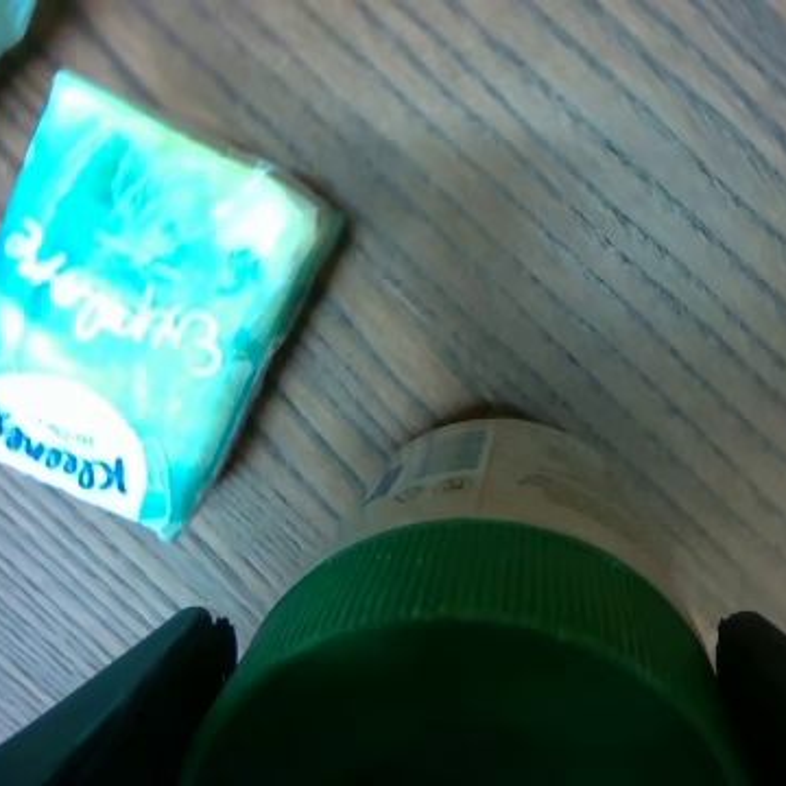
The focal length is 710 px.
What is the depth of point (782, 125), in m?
0.154
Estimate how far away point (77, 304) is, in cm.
12.7
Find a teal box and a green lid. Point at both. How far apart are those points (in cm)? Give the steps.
Teal box: pixel (162, 241), depth: about 12.7 cm
Green lid: pixel (474, 656), depth: about 6.7 cm
Offset in the image plane: about 7.7 cm
Depth offset = 12.7 - 6.7 = 6.0 cm
Straight-line distance = sqrt(offset in the image plane^2 + depth offset^2) = sqrt(7.7^2 + 6.0^2) = 9.8 cm
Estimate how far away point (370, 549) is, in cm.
8.5
